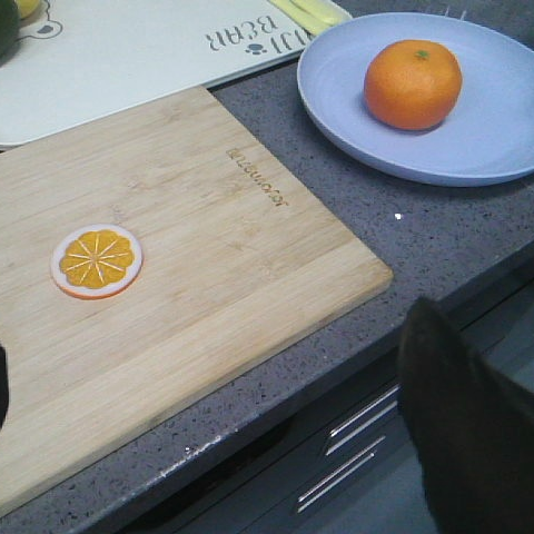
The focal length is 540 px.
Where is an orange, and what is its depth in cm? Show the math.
Position in the image: (413, 78)
Opposite edges: (413, 40), (413, 129)
Span in the image = 129 − 40 = 89 px
Real span ≈ 6.8 cm
Depth = focal length × real span ÷ span in the image = 540 × 6.8 ÷ 89 = 41.3 cm
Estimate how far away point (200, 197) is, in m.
0.387
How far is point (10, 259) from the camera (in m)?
0.350
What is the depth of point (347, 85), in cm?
48.9
